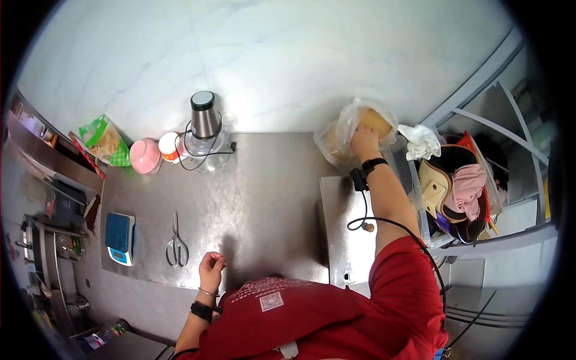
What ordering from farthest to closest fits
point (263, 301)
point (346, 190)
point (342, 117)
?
point (346, 190)
point (342, 117)
point (263, 301)

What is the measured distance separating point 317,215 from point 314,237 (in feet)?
0.26

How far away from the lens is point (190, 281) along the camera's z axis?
0.54m

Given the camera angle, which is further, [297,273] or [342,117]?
[297,273]

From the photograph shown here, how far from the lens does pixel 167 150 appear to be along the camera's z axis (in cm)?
59.9

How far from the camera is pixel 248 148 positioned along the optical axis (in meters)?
0.69

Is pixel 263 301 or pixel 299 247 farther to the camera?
pixel 299 247

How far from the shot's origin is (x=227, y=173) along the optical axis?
66.2 cm

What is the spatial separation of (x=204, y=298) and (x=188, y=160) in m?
0.49

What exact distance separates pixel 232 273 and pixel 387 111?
0.74 metres

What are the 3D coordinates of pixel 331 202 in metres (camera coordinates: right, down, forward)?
(0.144, 0.054, 0.520)

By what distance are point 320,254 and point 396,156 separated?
462mm

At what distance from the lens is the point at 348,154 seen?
0.57 metres

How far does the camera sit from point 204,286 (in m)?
0.38

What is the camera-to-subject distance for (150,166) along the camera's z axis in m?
0.62

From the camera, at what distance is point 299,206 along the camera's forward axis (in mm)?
656

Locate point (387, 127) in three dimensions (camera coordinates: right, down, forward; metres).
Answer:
(0.340, -0.179, 0.503)

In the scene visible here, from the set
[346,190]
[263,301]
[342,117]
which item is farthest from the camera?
[346,190]

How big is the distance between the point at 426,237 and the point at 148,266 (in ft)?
3.17

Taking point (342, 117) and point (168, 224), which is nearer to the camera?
point (342, 117)

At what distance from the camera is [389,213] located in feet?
1.07

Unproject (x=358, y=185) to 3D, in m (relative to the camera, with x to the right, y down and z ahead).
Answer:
(0.216, 0.005, 0.488)

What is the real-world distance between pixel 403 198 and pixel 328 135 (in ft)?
1.19
